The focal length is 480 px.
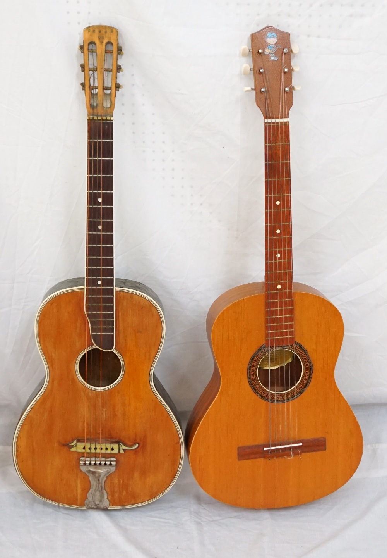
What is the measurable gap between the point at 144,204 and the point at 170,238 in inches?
5.4

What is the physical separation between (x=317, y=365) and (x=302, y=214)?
0.50 meters

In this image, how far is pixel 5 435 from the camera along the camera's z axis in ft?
5.33

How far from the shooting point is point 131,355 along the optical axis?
52.7 inches

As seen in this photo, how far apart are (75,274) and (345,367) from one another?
3.31ft

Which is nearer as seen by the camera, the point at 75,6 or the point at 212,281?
the point at 75,6

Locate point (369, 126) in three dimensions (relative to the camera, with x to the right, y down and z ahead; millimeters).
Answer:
(552, -478, 1500)

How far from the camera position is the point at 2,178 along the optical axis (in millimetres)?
1443

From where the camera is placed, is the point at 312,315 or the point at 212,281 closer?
the point at 312,315

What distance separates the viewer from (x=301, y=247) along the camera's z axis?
1.60 m

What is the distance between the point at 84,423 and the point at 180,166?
2.66 feet

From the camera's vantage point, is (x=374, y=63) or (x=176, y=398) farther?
(x=176, y=398)

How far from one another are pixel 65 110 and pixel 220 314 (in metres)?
0.75

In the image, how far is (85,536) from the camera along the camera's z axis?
51.4 inches

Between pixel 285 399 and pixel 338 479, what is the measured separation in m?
0.31

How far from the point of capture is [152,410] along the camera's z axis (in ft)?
4.47

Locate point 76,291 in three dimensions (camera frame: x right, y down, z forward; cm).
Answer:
(-32, 4, 130)

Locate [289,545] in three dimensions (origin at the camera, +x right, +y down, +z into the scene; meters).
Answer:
(0.26, 0.71, 1.28)

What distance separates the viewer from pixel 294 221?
1572 mm

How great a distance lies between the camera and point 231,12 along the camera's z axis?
1.37m

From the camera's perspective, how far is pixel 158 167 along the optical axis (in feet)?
4.85
